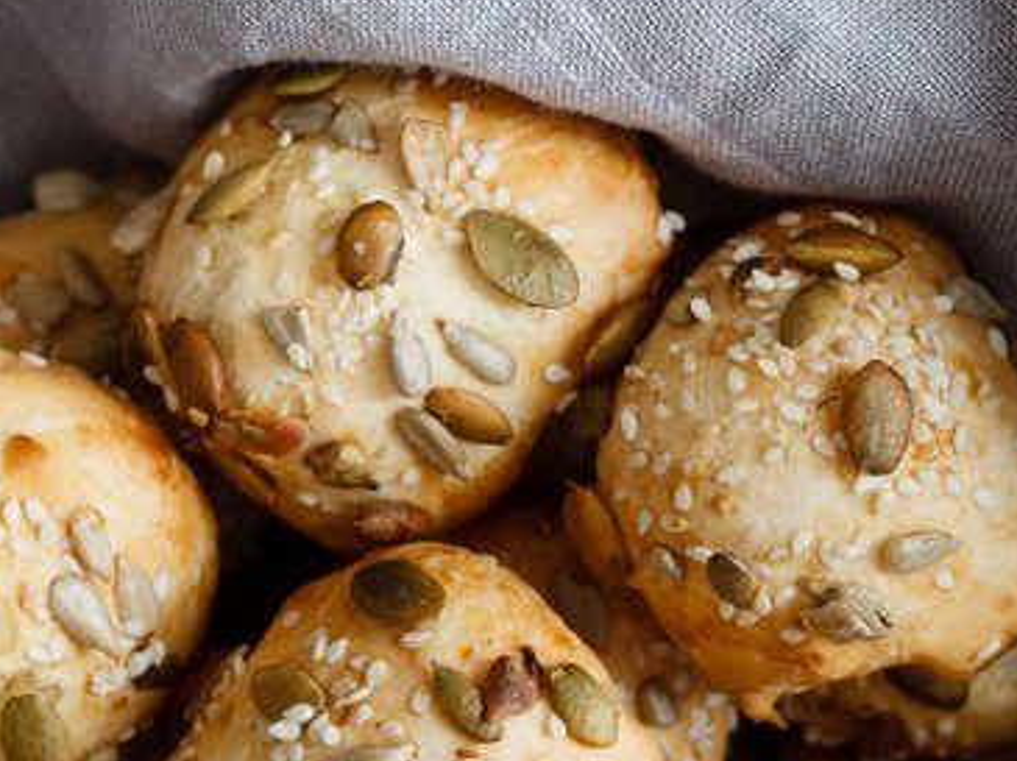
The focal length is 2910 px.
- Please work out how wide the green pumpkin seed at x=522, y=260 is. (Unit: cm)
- 0.8 cm.
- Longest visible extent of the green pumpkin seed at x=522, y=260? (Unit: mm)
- 15 mm.
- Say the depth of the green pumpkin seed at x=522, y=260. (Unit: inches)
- 12.7 in.
